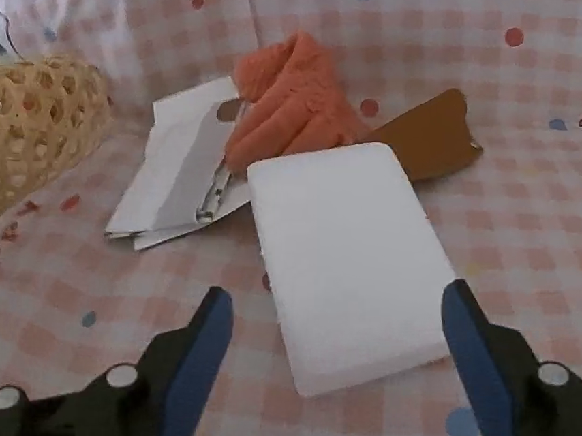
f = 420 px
If the orange glove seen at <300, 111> and the white foam block seen at <356, 261> were lined up directly in front of the lens without changing how far each is from it, which would be at least partly hidden, the white foam block seen at <356, 261> or the orange glove?
[A] the orange glove
[B] the white foam block
A
With view-space z negative in front of the camera, would the orange glove or the white foam block seen at <356, 261> have a z of greater magnitude? Choose the white foam block seen at <356, 261> or the orange glove.
[A] the white foam block
[B] the orange glove
B
